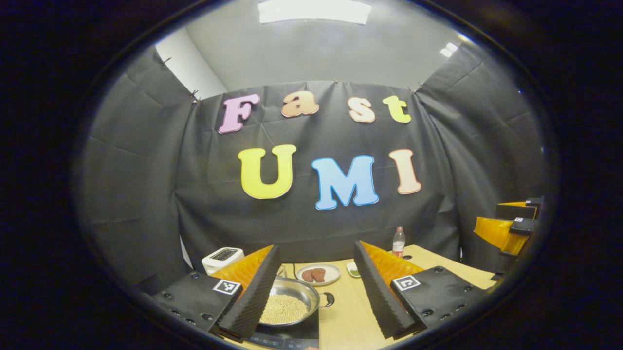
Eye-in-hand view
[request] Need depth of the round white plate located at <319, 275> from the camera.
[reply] The z-distance from the camera to the round white plate located at <319, 275> is 61.8 cm.
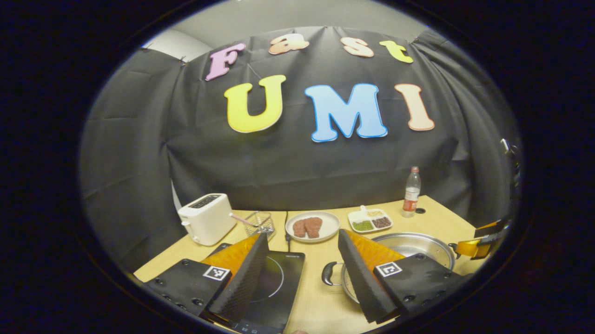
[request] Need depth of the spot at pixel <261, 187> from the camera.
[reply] The z-distance from the camera to the spot at pixel <261, 187> is 75.2 cm.
